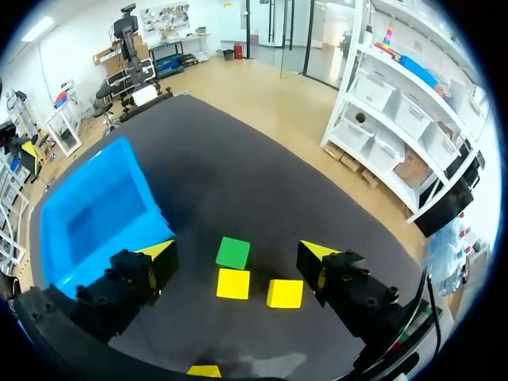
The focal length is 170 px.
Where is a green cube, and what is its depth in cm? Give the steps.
Position in the image: (233, 252)
Endpoints: (218, 250), (248, 257)
Apparent span = sqrt((248 - 218)^2 + (257 - 250)^2) = 31 px
Actual span: about 3.0 cm
Distance from the camera = focal length * actual span / apparent span = 170 * 3.0 / 31 = 16.5 cm
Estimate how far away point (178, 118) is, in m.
0.35
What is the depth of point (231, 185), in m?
0.24
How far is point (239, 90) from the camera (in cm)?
194.6
